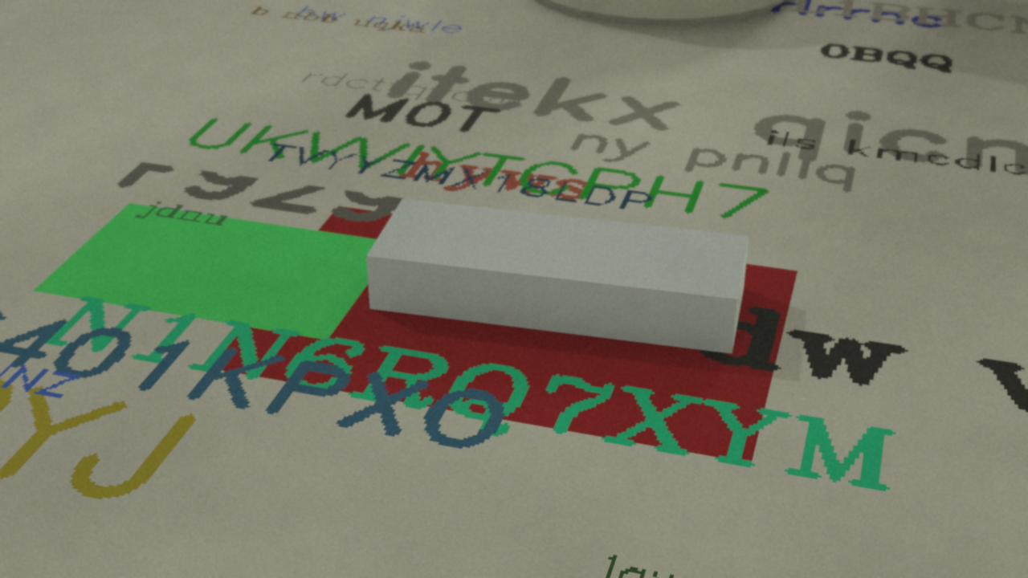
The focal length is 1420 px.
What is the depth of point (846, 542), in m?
0.272
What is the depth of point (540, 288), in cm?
32.9
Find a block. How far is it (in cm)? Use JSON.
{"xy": [560, 274], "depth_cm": 32.8}
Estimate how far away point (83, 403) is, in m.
0.311
